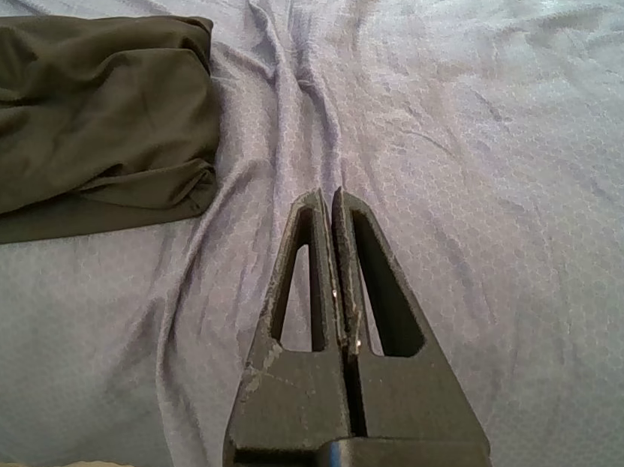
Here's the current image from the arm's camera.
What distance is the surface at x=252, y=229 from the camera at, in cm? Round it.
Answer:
About 31 cm
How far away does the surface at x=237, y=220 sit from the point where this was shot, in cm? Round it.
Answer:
About 31 cm
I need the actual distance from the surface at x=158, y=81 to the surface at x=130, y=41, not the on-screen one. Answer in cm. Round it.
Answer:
About 4 cm
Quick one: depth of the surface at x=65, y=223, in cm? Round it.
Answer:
About 30 cm
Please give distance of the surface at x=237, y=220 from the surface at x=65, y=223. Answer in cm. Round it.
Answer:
About 11 cm
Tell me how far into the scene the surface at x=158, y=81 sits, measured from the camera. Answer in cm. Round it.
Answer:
About 31 cm
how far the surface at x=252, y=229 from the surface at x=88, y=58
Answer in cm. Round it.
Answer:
About 16 cm
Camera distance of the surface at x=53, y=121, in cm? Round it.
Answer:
About 31 cm
